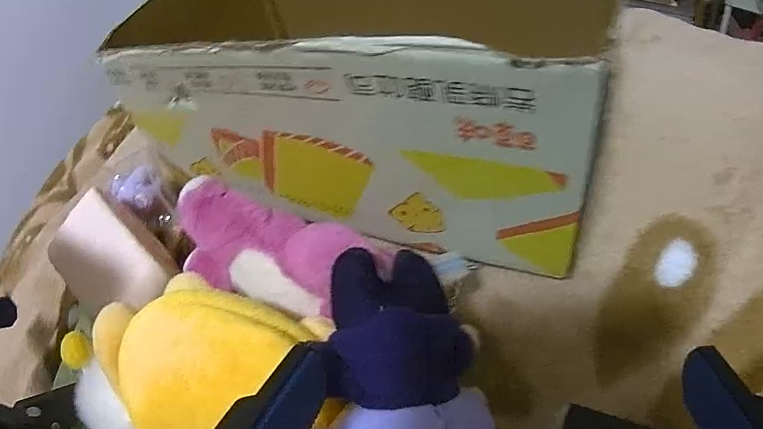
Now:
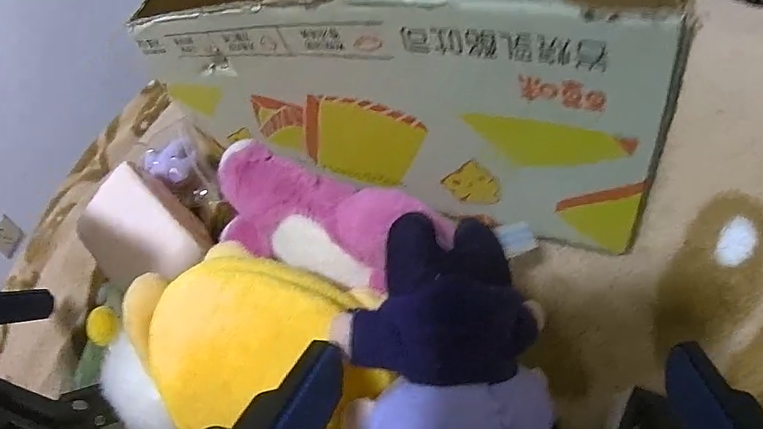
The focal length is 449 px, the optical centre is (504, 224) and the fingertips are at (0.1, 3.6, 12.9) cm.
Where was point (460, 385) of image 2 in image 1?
[407, 407]
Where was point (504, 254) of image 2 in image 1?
[439, 284]
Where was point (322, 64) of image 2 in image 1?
[276, 103]
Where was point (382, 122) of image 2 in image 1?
[332, 158]
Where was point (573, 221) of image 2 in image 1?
[514, 248]
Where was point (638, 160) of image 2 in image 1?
[570, 193]
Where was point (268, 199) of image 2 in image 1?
[224, 234]
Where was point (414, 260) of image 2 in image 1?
[357, 293]
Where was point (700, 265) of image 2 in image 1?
[639, 287]
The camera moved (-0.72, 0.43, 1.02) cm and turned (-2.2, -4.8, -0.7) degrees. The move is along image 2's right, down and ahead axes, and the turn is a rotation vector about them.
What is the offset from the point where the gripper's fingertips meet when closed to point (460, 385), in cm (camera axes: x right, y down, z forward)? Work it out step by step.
In image 1: (407, 407)
Lens distortion: too large to triangulate
Depth ≈ 10.5 cm
Right of the camera ≈ -1.1 cm
Down from the camera ≈ 4.0 cm
From the fingertips = (right, down, depth) − fingertips = (-1.1, 4.0, 10.5) − (0.1, 3.6, 12.9) = (-1.2, 0.4, -2.4) cm
Between the fingers? yes
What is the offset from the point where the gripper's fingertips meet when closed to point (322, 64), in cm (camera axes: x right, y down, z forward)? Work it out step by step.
In image 1: (276, 103)
Lens distortion: too large to triangulate
Depth ≈ 13.1 cm
Right of the camera ≈ -5.9 cm
Down from the camera ≈ -5.2 cm
From the fingertips = (right, down, depth) − fingertips = (-5.9, -5.2, 13.1) − (0.1, 3.6, 12.9) = (-6.0, -8.8, 0.2) cm
Between the fingers? no
